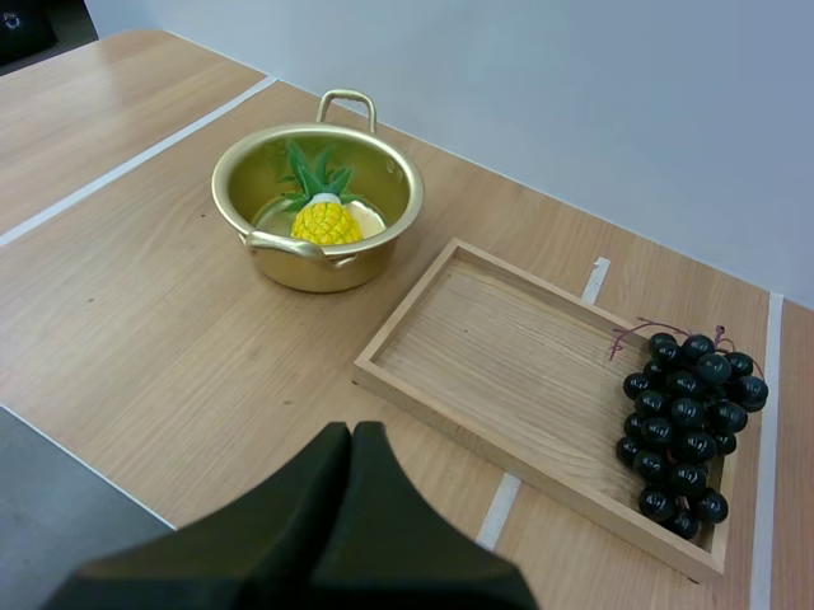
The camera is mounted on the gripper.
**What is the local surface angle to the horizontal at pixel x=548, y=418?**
about 0 deg

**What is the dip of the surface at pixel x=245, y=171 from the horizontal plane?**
about 84 deg

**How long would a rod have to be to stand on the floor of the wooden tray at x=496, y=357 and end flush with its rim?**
about 1.6 centimeters

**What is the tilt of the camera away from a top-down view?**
about 39 deg

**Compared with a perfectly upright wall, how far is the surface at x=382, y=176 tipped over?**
about 8 deg

